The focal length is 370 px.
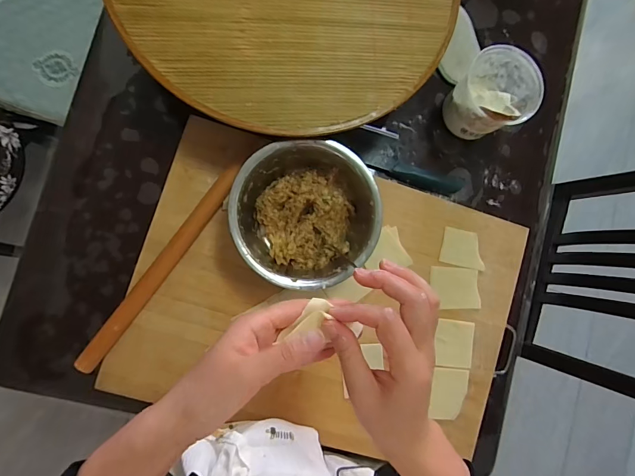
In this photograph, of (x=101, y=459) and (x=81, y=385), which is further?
(x=81, y=385)

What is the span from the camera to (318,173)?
53.6 cm

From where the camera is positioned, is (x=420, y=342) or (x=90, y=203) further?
(x=90, y=203)

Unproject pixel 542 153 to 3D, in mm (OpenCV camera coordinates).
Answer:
(399, -150, 651)

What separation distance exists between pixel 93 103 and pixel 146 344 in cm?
36.6

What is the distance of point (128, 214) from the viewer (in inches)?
21.43

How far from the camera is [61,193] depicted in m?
0.536

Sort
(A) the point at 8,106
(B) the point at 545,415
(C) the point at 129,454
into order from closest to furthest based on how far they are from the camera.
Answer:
1. (C) the point at 129,454
2. (A) the point at 8,106
3. (B) the point at 545,415

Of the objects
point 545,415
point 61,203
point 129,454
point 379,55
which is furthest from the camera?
point 545,415

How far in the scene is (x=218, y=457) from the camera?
0.397 m

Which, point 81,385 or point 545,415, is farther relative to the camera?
point 545,415

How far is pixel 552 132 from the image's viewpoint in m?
0.658

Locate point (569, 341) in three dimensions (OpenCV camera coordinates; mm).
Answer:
(1070, 442, 1563)

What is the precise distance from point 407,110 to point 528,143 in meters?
0.228

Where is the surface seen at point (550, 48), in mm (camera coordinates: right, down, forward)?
(421, -343, 665)

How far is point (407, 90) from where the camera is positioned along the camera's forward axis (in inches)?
19.08

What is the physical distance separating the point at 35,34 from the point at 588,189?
4.353ft

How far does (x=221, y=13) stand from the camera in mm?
453

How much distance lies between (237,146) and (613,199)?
1905 millimetres

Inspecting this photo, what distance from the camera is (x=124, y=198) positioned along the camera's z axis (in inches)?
21.59

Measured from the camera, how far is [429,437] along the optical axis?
0.285 metres

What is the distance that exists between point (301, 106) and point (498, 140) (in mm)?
381

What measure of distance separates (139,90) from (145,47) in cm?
13.8
